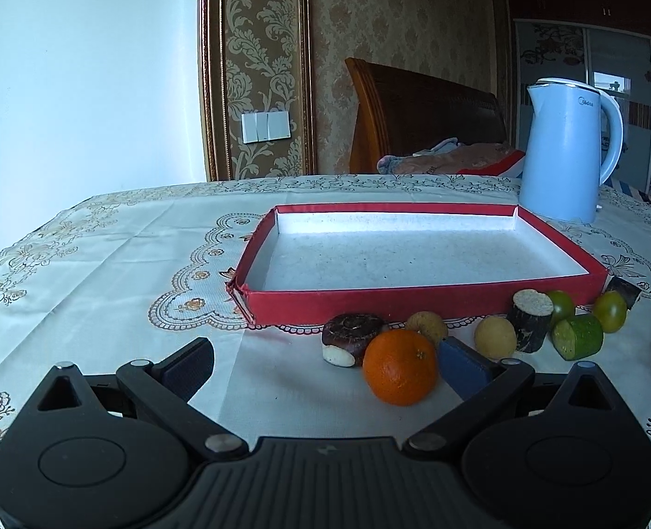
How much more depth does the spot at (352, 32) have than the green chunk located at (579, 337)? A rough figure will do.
1006 millimeters behind.
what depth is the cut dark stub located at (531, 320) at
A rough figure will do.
It's 200 millimeters away.
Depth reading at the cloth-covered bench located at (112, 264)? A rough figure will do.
Somewhere near 348 millimeters.
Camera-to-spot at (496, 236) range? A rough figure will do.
About 390 millimeters from the camera.
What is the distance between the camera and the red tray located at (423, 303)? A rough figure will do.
Maybe 238 millimeters.
